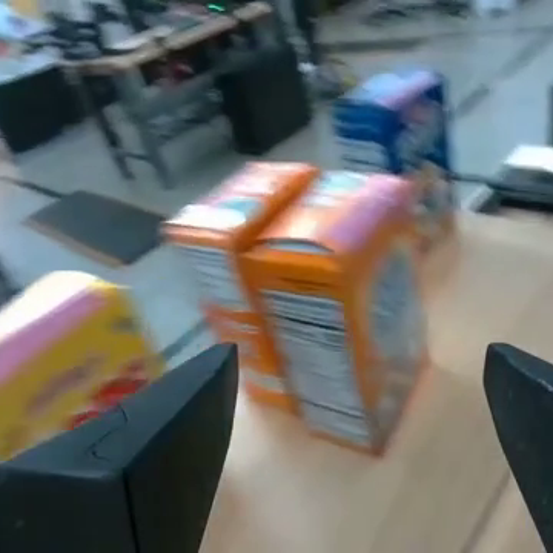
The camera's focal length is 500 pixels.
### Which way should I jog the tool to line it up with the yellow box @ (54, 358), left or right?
Confirmed: left.

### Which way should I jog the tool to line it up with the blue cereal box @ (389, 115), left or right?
Confirmed: right.

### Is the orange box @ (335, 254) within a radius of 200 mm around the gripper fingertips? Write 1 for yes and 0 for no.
1

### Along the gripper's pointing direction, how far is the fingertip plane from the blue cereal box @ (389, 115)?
Roughly 21.8 cm ahead of the tips.

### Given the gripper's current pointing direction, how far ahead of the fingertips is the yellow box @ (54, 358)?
The yellow box @ (54, 358) is 6.5 cm ahead.

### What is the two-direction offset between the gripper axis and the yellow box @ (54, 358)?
You'd move 10.9 cm left and 3.4 cm down.

